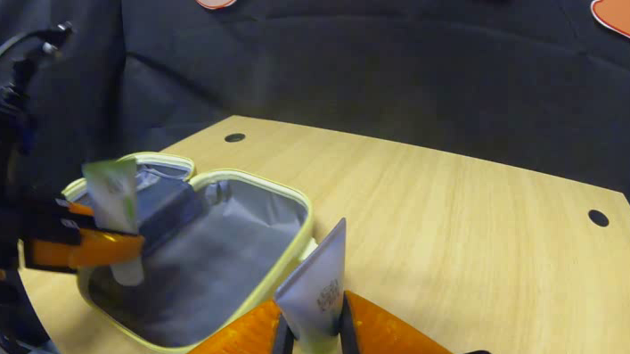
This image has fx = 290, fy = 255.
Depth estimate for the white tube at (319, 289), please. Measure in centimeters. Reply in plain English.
The distance from the camera to the white tube at (319, 289) is 10.1 cm.

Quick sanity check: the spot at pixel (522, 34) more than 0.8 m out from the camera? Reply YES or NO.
NO.

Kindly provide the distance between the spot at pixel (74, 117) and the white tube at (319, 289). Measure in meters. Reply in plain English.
Straight-line distance, the spot at pixel (74, 117) to the white tube at (319, 289): 1.009 m.

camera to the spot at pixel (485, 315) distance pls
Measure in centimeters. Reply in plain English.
The spot at pixel (485, 315) appears at a camera distance of 25.1 cm.

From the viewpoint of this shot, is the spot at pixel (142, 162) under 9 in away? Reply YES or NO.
NO.

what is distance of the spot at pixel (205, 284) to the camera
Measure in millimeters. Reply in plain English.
The spot at pixel (205, 284) lies at roughly 318 mm from the camera.

